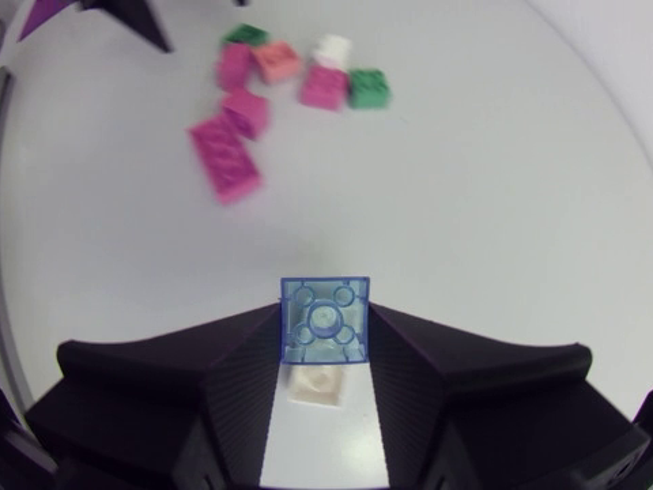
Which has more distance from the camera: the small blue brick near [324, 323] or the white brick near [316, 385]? The white brick is further away.
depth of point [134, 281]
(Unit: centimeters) Maybe 18.9cm.
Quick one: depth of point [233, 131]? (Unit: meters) The depth is 0.200m.
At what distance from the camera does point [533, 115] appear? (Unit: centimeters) 26.8cm from the camera.
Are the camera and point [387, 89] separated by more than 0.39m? No.
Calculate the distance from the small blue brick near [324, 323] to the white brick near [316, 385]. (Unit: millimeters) About 79mm apart.
